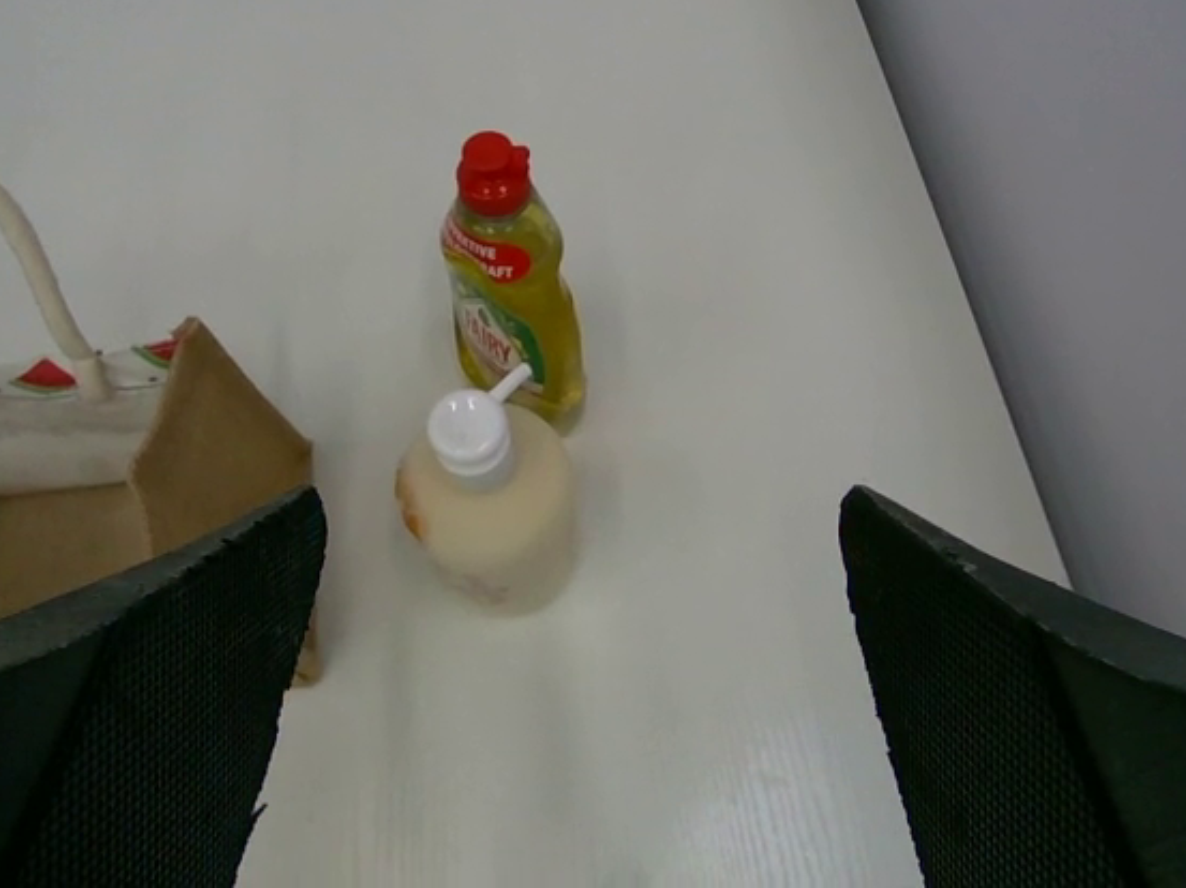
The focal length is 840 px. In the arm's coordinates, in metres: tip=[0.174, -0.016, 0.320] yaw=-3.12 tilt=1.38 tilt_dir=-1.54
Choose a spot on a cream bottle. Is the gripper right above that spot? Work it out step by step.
Cream bottle: pixel (485, 481)
Where the gripper would land: (586, 722)
Offset right in the image ~ -0.039 m
Offset up in the image ~ 0.072 m
Image right, in the arm's axes = (cos(yaw), sin(yaw)) = (cos(-3.12), sin(-3.12)) = (-1.000, -0.022)
Image up, in the arm's axes = (-sin(yaw), cos(yaw)) = (0.022, -1.000)
Move = offset right * image right + offset up * image up = -0.039 * (-1.000, -0.022) + 0.072 * (0.022, -1.000) = (0.041, -0.071) m
New position = tip + move = (0.174, -0.016) + (0.041, -0.071) = (0.215, -0.087) m
Length of the move = sqrt(0.041**2 + (-0.071)**2) = 0.082 m
Lined up (within 0.02 m)? 0.082 >= 0.02, so no
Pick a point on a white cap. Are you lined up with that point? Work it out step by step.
White cap: pixel (466, 425)
Where the gripper would land: (586, 722)
Offset right in the image ~ -0.045 m
Offset up in the image ~ 0.085 m
Image right, in the arm's axes = (cos(yaw), sin(yaw)) = (cos(-3.12), sin(-3.12)) = (-1.000, -0.022)
Image up, in the arm's axes = (-sin(yaw), cos(yaw)) = (0.022, -1.000)
Move = offset right * image right + offset up * image up = -0.045 * (-1.000, -0.022) + 0.085 * (0.022, -1.000) = (0.047, -0.084) m
New position = tip + move = (0.174, -0.016) + (0.047, -0.084) = (0.221, -0.100) m
Length of the move = sqrt(0.047**2 + (-0.084)**2) = 0.096 m
Lined up (within 0.02 m)? 0.096 >= 0.02, so no
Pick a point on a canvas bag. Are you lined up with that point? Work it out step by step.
Canvas bag: pixel (67, 470)
Where the gripper would land: (586, 722)
Offset right in the image ~ -0.275 m
Offset up in the image ~ 0.117 m
Image right, in the arm's axes = (cos(yaw), sin(yaw)) = (cos(-3.12), sin(-3.12)) = (-1.000, -0.022)
Image up, in the arm's axes = (-sin(yaw), cos(yaw)) = (0.022, -1.000)
Move = offset right * image right + offset up * image up = -0.275 * (-1.000, -0.022) + 0.117 * (0.022, -1.000) = (0.278, -0.111) m
New position = tip + move = (0.174, -0.016) + (0.278, -0.111) = (0.452, -0.127) m
Length of the move = sqrt(0.278**2 + (-0.111)**2) = 0.299 m
Lined up (within 0.02 m)? 0.299 >= 0.02, so no
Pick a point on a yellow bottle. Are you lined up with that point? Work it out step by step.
Yellow bottle: pixel (500, 234)
Where the gripper would land: (586, 722)
Offset right in the image ~ -0.035 m
Offset up in the image ~ 0.169 m
Image right, in the arm's axes = (cos(yaw), sin(yaw)) = (cos(-3.12), sin(-3.12)) = (-1.000, -0.022)
Image up, in the arm's axes = (-sin(yaw), cos(yaw)) = (0.022, -1.000)
Move = offset right * image right + offset up * image up = -0.035 * (-1.000, -0.022) + 0.169 * (0.022, -1.000) = (0.039, -0.168) m
New position = tip + move = (0.174, -0.016) + (0.039, -0.168) = (0.213, -0.184) m
Length of the move = sqrt(0.039**2 + (-0.168)**2) = 0.172 m
Lined up (within 0.02 m)? 0.172 >= 0.02, so no
